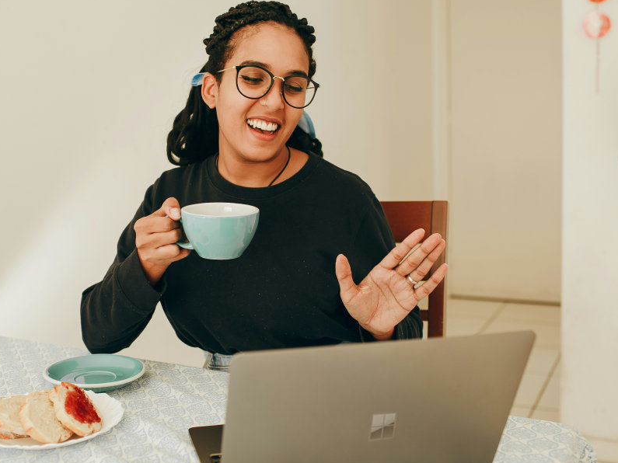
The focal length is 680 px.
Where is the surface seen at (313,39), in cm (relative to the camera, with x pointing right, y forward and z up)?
(1, 135, 38)

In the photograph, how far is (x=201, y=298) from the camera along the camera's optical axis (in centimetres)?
133

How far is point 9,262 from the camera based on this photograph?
1.62 meters

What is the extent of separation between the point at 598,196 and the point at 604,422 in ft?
2.42

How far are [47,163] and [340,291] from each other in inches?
33.7

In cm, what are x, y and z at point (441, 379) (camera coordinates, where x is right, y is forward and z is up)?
(14, 71, -15)

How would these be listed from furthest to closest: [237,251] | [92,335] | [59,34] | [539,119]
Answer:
[539,119] > [59,34] > [92,335] > [237,251]

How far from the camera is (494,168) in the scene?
13.3ft

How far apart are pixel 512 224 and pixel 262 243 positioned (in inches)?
119

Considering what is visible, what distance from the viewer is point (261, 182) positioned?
4.58 ft

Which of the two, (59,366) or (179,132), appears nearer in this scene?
(59,366)

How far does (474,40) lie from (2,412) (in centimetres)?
364

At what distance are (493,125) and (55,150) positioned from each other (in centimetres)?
292

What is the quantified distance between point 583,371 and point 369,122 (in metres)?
1.47

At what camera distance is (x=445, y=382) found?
71 cm

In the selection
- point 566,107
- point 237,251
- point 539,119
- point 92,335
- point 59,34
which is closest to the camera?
point 237,251

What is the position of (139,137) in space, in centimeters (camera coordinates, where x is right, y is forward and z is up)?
(-49, 192, 27)

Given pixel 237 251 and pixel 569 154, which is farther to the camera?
pixel 569 154

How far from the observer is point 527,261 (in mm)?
4080

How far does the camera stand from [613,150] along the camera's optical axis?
210cm

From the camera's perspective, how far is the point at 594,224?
2.16 metres

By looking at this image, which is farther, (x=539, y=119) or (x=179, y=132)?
(x=539, y=119)

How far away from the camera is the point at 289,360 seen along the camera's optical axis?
65 centimetres
